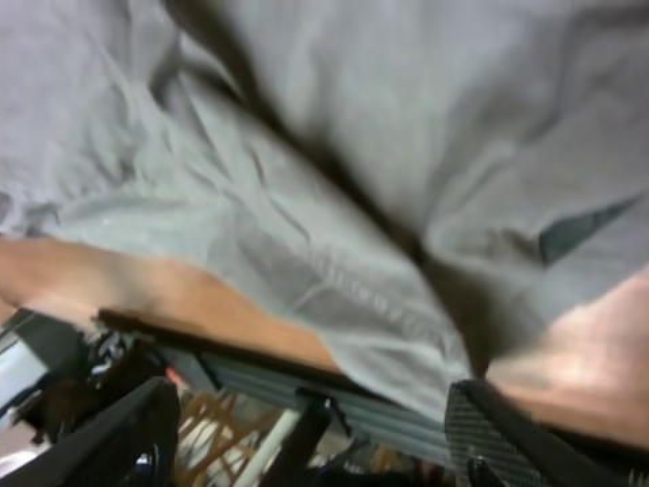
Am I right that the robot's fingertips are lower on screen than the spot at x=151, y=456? no
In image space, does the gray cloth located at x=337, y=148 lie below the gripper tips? no
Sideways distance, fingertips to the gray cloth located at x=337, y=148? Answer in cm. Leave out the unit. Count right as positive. +1.1
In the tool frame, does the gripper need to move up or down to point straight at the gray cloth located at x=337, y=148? up
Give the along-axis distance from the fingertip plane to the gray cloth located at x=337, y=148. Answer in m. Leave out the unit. 0.133
